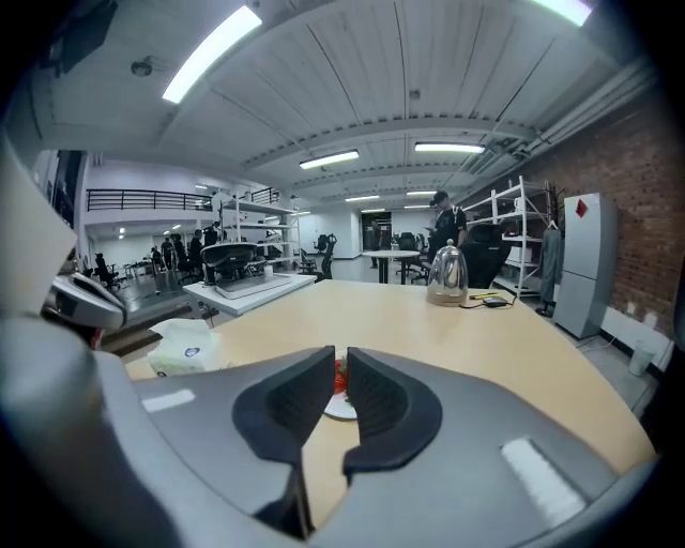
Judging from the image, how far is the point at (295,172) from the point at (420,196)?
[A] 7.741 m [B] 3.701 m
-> B
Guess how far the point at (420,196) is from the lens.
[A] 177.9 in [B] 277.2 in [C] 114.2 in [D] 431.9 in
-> A
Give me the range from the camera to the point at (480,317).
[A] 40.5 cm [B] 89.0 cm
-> A
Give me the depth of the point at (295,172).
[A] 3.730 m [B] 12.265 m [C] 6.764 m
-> A
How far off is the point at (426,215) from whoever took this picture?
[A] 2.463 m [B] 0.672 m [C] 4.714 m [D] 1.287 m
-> C
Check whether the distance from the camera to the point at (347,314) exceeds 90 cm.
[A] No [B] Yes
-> A
